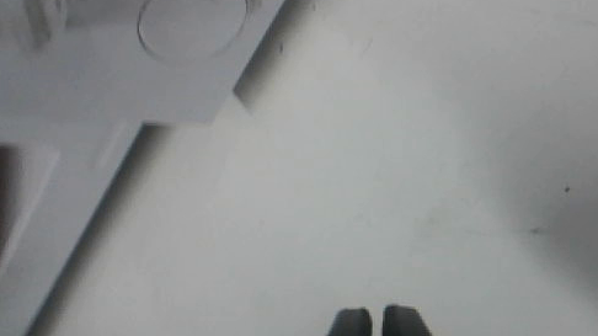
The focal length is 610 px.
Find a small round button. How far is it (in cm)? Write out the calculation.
Position in the image: (193, 15)
Opposite edges: (140, 16), (245, 16)
Span in pixels = 245 - 140 = 105 px
Real span ≈ 3.4 cm
Distance = focal length × real span / span in pixels = 610 × 3.4 / 105 = 19.8 cm
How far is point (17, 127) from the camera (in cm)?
19.0
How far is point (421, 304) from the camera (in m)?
0.199
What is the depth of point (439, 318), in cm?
19.5
